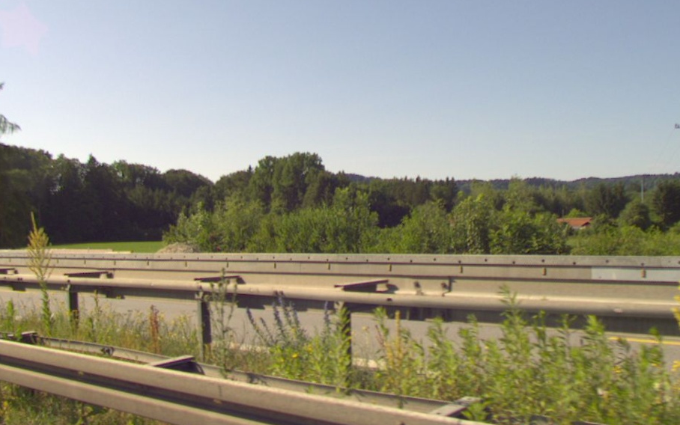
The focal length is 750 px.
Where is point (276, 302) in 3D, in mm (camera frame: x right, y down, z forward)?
(-468, 644, 5453)

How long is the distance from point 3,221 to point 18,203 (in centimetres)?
187

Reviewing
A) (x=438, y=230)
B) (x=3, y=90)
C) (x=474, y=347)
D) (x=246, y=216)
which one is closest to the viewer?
(x=474, y=347)

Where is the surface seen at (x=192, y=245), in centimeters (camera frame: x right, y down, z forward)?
(-567, 123, 2847)

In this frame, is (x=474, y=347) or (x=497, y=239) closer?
(x=474, y=347)

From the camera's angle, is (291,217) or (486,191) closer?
(486,191)

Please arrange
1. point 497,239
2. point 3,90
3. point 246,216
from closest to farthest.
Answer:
point 497,239 < point 246,216 < point 3,90

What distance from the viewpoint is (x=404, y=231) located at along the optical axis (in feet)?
78.5

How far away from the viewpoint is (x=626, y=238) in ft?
58.0

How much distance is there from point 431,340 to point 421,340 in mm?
146

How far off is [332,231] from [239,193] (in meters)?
8.14

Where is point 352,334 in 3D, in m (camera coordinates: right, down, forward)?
(0.13, 1.30, 8.13)

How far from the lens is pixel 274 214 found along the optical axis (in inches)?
1112

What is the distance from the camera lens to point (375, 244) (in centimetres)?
2241

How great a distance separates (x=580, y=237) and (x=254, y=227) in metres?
14.4

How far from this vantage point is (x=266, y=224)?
25705 mm

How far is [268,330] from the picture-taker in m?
8.83

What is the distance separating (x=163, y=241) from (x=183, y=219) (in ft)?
5.24

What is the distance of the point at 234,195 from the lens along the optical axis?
29928mm

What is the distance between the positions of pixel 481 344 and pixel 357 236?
1604 centimetres

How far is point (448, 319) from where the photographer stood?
4.22 m

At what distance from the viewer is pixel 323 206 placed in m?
23.9
